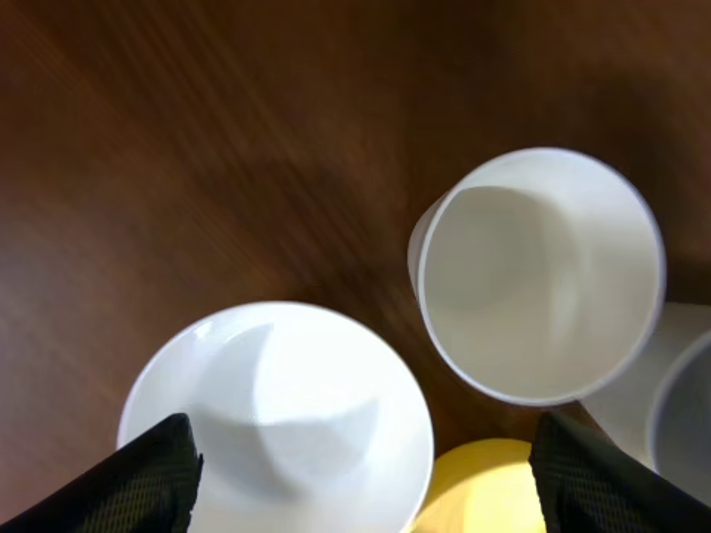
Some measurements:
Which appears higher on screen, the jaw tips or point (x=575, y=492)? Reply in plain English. The jaw tips are higher in the photo.
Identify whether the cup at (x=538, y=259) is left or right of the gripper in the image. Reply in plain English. I'm going with right.
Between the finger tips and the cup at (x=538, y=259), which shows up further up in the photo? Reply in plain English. In the photo, the cup at (x=538, y=259) appears further up.
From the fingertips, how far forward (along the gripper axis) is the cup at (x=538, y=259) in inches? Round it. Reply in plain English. 5 in from the fingertips.
